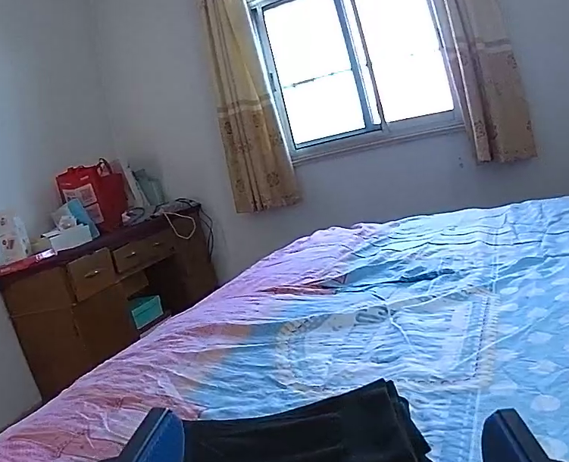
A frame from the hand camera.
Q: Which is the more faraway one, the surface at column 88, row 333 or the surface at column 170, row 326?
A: The surface at column 88, row 333
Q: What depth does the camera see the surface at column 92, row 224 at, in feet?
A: 7.7 feet
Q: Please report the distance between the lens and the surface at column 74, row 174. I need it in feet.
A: 7.9 feet
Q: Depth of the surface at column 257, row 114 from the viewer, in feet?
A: 8.2 feet
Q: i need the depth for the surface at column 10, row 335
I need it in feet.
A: 6.7 feet
